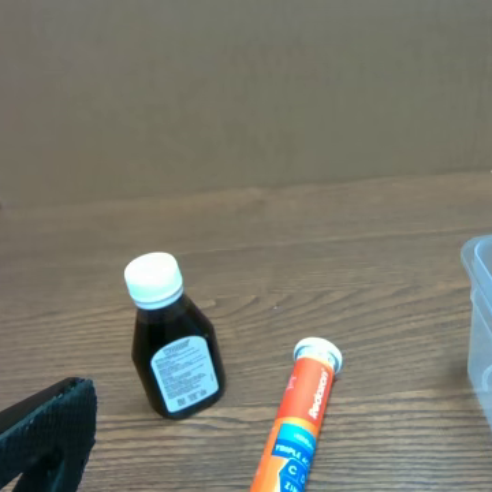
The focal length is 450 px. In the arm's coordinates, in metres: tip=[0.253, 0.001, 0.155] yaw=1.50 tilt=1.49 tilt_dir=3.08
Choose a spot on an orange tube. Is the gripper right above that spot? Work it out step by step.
Orange tube: at (291, 446)
Going straight down, the gripper lands: below the picture
Gap right in the picture ≈ -0.016 m
Gap up in the picture ≈ 0.087 m
Picture right, in the arm's axes = (cos(yaw), sin(yaw)) = (cos(1.50), sin(1.50)) = (0.071, 0.997)
Picture up, in the arm's axes = (-sin(yaw), cos(yaw)) = (-0.997, 0.071)
Move = gap right × picture right + gap up × picture up = -0.016 × (0.071, 0.997) + 0.087 × (-0.997, 0.071) = (-0.088, -0.010) m
New position = tip + move = (0.253, 0.001) + (-0.088, -0.010) = (0.165, -0.009) m
Distance to move = √((-0.088)² + (-0.010)²) = 0.089 m
Lined up (within 0.02 m)? 0.089 ≥ 0.02, so no
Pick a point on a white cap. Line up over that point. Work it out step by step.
White cap: at (155, 280)
Going straight down, the gripper lands: below the picture
Gap right in the picture ≈ -0.090 m
Gap up in the picture ≈ 0.142 m
Picture right, in the arm's axes = (cos(yaw), sin(yaw)) = (cos(1.50), sin(1.50)) = (0.071, 0.997)
Picture up, in the arm's axes = (-sin(yaw), cos(yaw)) = (-0.997, 0.071)
Move = gap right × picture right + gap up × picture up = -0.090 × (0.071, 0.997) + 0.142 × (-0.997, 0.071) = (-0.148, -0.080) m
New position = tip + move = (0.253, 0.001) + (-0.148, -0.080) = (0.105, -0.079) m
Distance to move = √((-0.148)² + (-0.080)²) = 0.168 m
Lined up before the move (within 0.02 m)? 0.168 ≥ 0.02, so no
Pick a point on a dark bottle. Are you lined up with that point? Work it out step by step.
Dark bottle: at (175, 349)
Going straight down, the gripper lands: below the picture
Gap right in the picture ≈ -0.086 m
Gap up in the picture ≈ 0.133 m
Picture right, in the arm's axes = (cos(yaw), sin(yaw)) = (cos(1.50), sin(1.50)) = (0.071, 0.997)
Picture up, in the arm's axes = (-sin(yaw), cos(yaw)) = (-0.997, 0.071)
Move = gap right × picture right + gap up × picture up = -0.086 × (0.071, 0.997) + 0.133 × (-0.997, 0.071) = (-0.139, -0.076) m
New position = tip + move = (0.253, 0.001) + (-0.139, -0.076) = (0.114, -0.075) m
Distance to move = √((-0.139)² + (-0.076)²) = 0.158 m
Lined up (within 0.02 m)? 0.158 ≥ 0.02, so no
